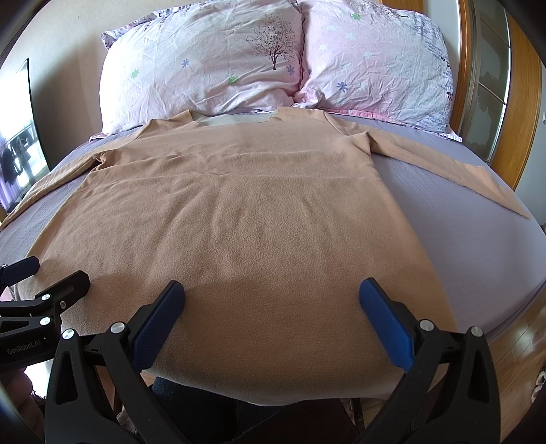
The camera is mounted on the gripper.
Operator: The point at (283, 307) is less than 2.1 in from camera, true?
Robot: no
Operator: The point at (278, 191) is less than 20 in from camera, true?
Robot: yes
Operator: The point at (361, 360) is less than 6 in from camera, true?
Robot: yes
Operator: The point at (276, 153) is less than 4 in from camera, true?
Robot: no
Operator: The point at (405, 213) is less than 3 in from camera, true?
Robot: no
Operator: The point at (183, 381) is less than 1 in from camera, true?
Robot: no
